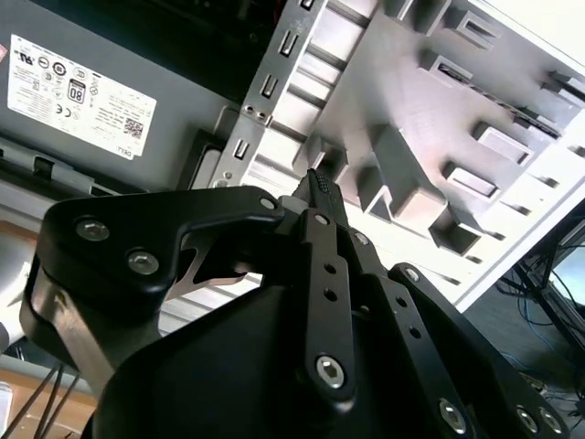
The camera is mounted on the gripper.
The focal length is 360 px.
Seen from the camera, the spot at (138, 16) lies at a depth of 27 cm.
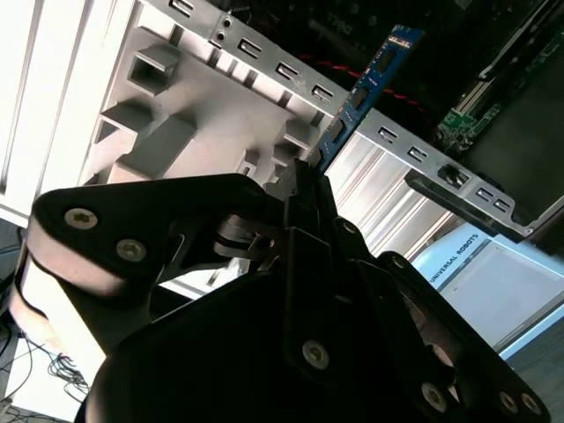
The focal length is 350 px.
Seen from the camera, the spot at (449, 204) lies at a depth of 25 cm.
